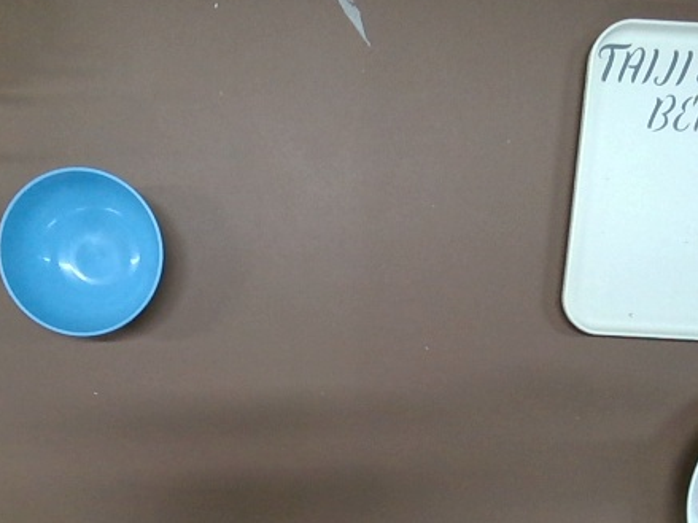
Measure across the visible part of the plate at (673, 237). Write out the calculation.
Real size ≈ 26.5 cm
Edge pixels: (668, 337), (685, 22)
Size in the image = √((685 − 668)² + (337 − 22)²) = 315 px
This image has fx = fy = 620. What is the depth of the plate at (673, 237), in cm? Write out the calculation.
Depth = focal length × real size / size in the image = 620 × 26.5 / 315 = 52.2 cm
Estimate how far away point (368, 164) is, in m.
0.529
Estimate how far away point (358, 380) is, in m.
0.551
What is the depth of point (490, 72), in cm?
52.0
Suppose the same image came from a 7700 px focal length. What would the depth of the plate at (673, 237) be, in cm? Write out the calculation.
Depth = focal length × real size / size in the image = 7700 × 26.5 / 315 = 647.8 cm
